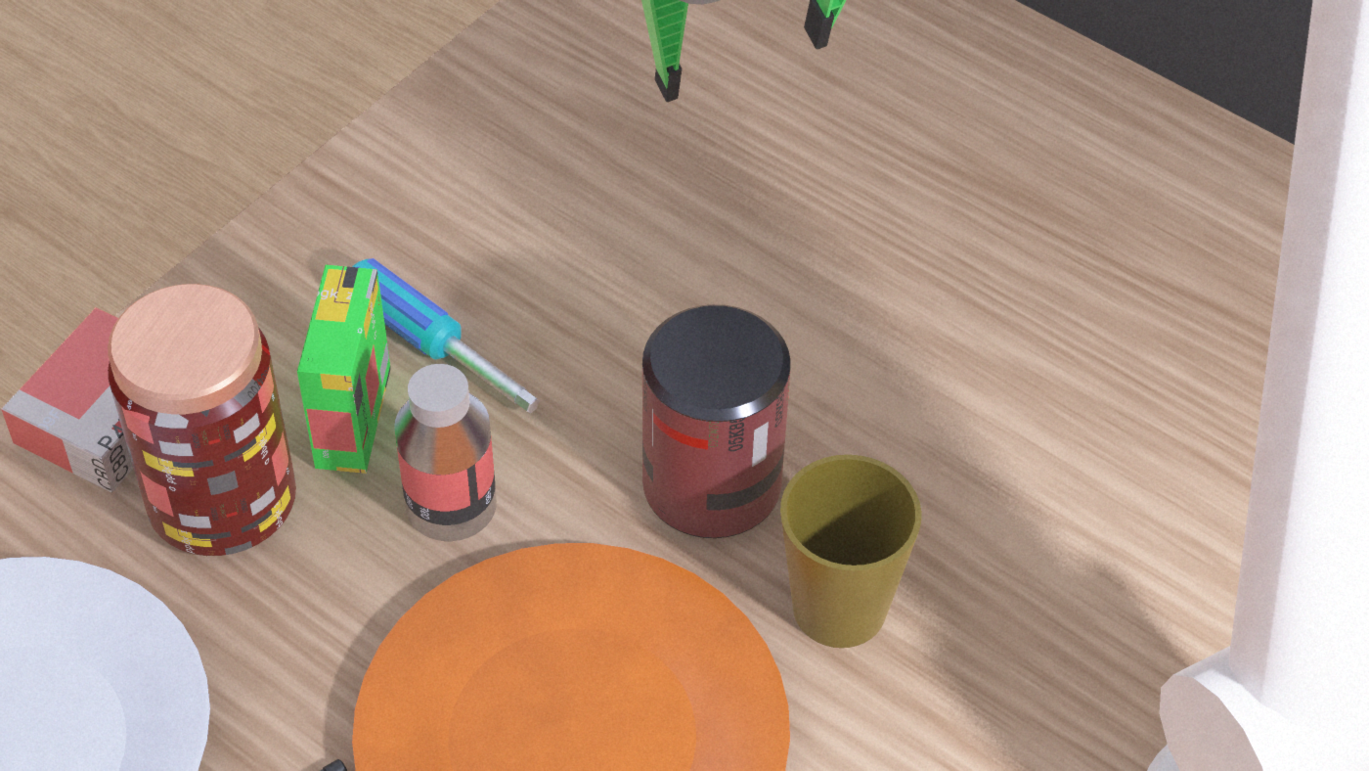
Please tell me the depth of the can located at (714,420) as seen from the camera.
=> From the lens, the can located at (714,420) is about 1.16 m away.
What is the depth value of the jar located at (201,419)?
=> Along the camera's viewing axis, the jar located at (201,419) is 1.14 m out.
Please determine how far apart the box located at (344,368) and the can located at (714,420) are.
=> A straight line from the box located at (344,368) to the can located at (714,420) would be 0.19 m long.
